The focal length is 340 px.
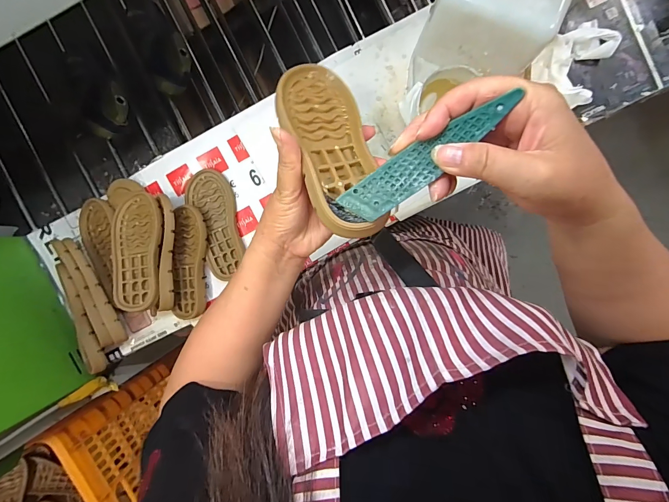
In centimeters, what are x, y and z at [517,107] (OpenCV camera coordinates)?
(10.2, -8.0, 18.8)

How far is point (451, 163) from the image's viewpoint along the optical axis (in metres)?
0.201

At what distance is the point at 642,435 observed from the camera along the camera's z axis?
0.625ft

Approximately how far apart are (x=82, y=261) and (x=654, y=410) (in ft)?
2.133

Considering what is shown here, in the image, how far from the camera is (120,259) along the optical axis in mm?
503

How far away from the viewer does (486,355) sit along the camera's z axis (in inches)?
7.53

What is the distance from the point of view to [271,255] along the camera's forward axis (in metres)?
0.302

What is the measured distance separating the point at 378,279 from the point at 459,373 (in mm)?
164

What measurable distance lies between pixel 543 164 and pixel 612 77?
50.5 cm

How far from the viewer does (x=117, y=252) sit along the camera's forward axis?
506 mm

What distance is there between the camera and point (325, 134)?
29.0 centimetres

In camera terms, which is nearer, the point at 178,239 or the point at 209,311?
the point at 209,311

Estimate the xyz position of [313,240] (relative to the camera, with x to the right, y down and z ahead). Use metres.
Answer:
(-0.020, -0.009, 0.309)

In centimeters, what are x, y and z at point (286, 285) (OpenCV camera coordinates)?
(-4.6, 3.4, 32.6)

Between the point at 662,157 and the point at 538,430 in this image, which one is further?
the point at 662,157

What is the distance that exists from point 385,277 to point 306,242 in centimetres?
9.4

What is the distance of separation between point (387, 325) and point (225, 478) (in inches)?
5.47

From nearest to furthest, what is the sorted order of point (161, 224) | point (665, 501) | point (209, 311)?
1. point (665, 501)
2. point (209, 311)
3. point (161, 224)

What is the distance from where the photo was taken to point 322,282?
40.8cm

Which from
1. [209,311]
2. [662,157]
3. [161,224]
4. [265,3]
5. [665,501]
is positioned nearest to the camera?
[665,501]

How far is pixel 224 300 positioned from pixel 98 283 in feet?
1.006

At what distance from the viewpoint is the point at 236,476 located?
194 millimetres

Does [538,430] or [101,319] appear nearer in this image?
[538,430]
